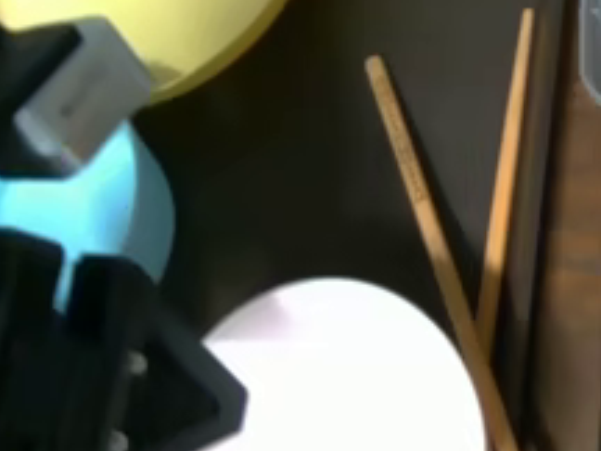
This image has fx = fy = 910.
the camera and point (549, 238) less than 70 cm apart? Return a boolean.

true

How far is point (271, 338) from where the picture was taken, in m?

0.321 m

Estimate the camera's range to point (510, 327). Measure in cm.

31.9 cm

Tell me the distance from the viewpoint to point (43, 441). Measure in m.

0.212 m

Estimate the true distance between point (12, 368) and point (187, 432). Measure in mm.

69 mm

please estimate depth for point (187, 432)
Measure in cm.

26.3 cm

